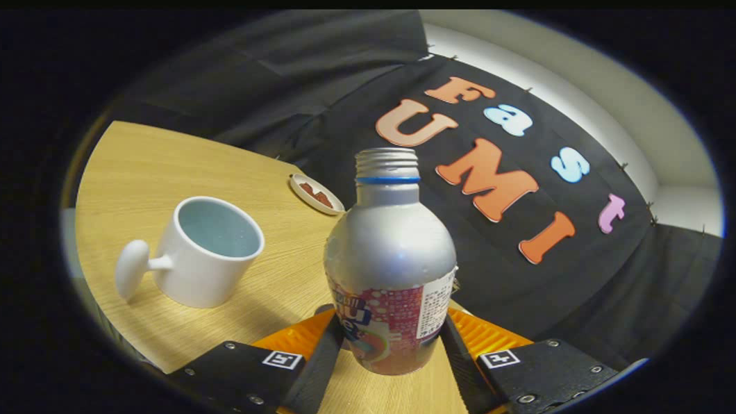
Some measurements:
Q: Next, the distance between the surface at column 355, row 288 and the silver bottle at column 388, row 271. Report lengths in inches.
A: 0.7in
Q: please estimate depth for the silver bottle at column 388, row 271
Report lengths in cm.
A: 8.4cm
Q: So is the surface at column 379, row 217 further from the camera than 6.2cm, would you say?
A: Yes
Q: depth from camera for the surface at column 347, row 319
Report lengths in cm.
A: 10.0cm
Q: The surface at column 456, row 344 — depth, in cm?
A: 8.4cm
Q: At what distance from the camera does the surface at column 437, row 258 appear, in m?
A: 0.090m
